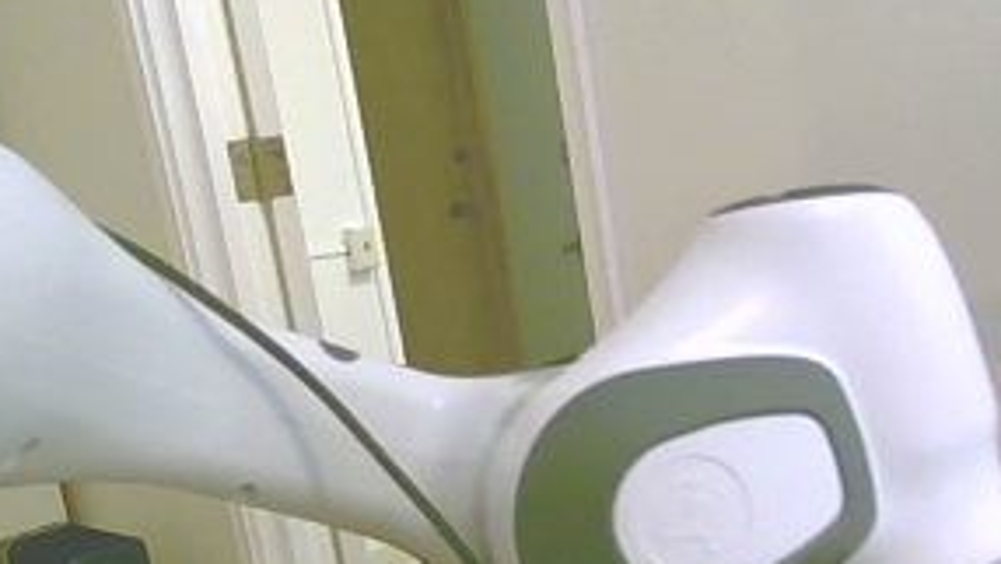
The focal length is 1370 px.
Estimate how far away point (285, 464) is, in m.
0.460
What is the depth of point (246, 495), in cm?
46.0
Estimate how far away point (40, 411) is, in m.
0.366
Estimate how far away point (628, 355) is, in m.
0.404
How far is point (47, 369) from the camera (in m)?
0.362
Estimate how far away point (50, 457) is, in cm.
39.0
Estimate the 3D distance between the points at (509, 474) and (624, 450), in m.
0.040
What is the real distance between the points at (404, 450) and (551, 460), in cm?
11.5
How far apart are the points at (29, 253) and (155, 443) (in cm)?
9.8
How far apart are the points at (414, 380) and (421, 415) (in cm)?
1.3
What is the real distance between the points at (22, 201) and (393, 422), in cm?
15.6
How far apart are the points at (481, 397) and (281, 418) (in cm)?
6.9
